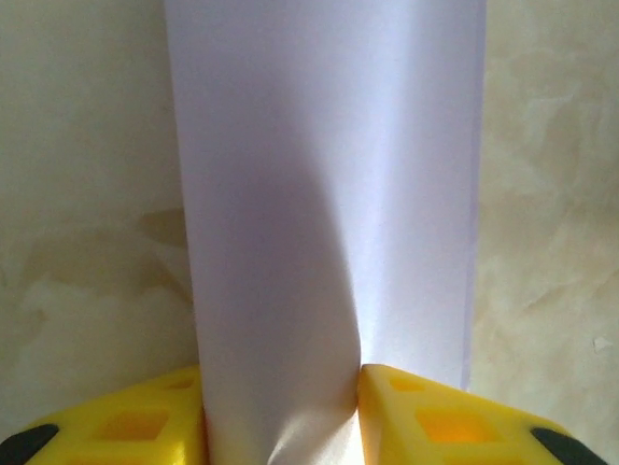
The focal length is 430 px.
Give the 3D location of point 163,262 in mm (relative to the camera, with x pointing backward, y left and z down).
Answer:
(-82, 29, 6)

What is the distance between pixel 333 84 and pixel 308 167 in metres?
0.019

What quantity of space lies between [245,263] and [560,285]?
123 mm

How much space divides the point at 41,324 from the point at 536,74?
0.454 feet

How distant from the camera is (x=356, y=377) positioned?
91mm

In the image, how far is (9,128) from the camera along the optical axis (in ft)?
0.215

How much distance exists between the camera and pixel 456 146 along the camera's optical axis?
0.113 metres

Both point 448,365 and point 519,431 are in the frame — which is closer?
point 519,431

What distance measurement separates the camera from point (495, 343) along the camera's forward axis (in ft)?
0.459

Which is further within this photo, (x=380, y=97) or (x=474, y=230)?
(x=474, y=230)

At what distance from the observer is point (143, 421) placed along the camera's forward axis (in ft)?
0.234

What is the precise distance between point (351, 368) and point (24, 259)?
2.59 inches

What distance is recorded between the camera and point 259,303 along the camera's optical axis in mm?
80

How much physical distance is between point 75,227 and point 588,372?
0.630 feet

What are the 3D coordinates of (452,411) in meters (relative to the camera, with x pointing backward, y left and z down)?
(-0.073, -0.024, 0.030)

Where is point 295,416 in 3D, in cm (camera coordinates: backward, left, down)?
(-8.2, 0.3, 3.5)

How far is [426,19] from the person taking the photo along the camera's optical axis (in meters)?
0.100

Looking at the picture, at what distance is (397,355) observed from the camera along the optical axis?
116mm

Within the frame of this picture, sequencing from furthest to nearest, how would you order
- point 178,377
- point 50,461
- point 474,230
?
point 474,230
point 178,377
point 50,461

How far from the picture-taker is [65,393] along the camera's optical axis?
0.256 ft

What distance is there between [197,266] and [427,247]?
0.062 metres

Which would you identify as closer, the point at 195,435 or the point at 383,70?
the point at 195,435

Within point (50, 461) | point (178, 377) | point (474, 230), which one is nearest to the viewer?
point (50, 461)
